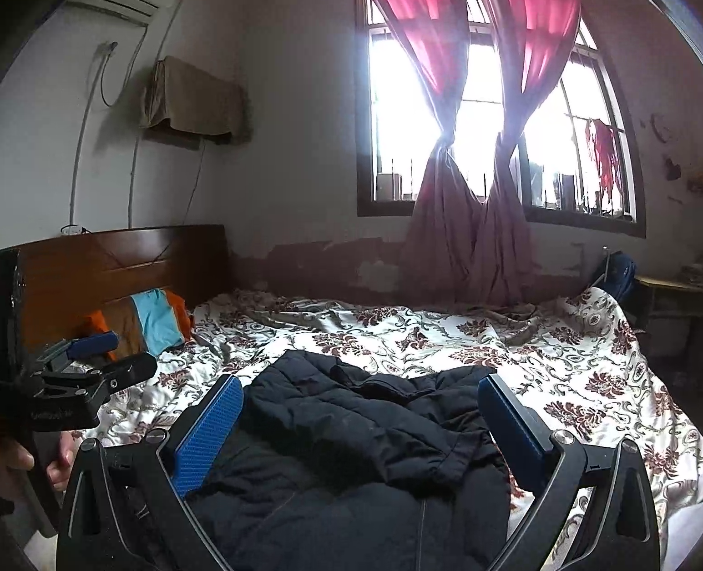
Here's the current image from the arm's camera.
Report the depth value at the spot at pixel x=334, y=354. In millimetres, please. around 754mm
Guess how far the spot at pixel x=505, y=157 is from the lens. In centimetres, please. around 113.8cm
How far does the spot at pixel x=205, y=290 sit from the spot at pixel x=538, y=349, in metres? around 1.596m
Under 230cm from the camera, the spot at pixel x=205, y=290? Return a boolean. true
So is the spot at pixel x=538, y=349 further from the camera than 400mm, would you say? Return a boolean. true
